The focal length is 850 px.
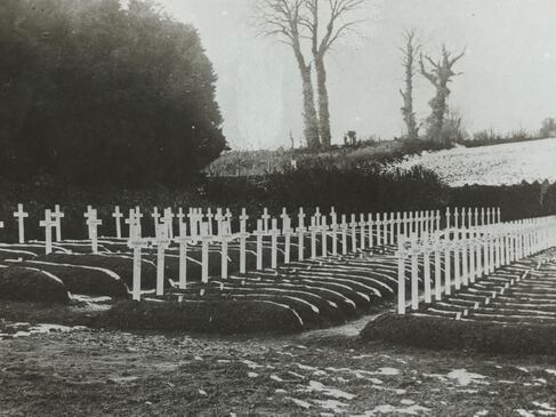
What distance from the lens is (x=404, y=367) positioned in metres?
8.98

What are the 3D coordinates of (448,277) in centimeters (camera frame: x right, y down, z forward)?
(266, 107, 1324)

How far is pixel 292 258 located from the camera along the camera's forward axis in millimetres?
20732

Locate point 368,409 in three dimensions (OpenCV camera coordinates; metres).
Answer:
(0.76, 1.69, 7.13)

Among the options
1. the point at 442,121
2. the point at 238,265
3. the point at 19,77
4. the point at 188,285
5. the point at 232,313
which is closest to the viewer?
the point at 232,313

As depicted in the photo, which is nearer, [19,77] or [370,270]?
[370,270]

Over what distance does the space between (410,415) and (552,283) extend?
7.77 meters

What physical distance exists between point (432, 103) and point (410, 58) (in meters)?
3.60

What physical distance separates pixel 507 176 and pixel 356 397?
120 ft

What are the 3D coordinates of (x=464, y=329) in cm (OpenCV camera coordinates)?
(222, 145, 1011)

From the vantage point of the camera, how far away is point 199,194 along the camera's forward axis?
33.8 m

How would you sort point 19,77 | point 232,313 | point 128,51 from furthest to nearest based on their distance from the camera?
point 128,51 → point 19,77 → point 232,313

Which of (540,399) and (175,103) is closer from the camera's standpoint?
(540,399)

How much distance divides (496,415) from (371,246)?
16028mm

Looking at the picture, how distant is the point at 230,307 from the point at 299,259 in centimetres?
679

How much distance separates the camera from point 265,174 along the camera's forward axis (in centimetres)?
3679

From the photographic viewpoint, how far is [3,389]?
7.71 metres

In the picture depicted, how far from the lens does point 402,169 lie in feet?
137

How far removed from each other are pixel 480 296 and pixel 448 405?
574cm

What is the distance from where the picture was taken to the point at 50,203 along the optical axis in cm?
2624

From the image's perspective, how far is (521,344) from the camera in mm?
9680

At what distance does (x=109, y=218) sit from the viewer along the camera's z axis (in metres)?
26.6

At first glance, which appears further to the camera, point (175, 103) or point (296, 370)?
point (175, 103)
